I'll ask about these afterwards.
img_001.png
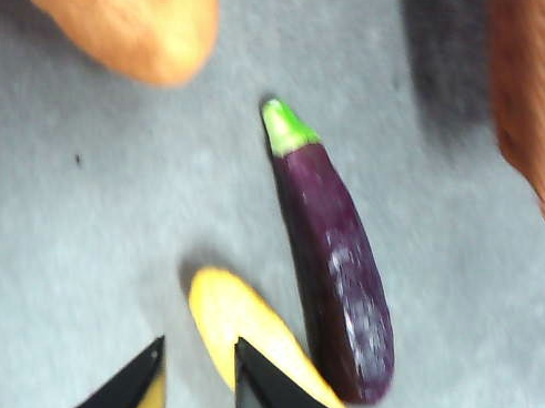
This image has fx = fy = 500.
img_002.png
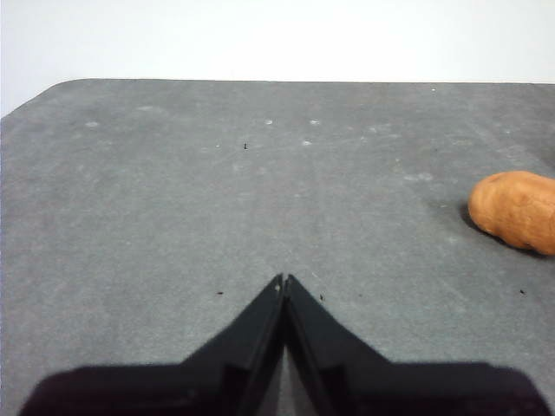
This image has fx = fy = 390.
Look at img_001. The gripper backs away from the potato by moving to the right.
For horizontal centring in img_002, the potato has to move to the left.
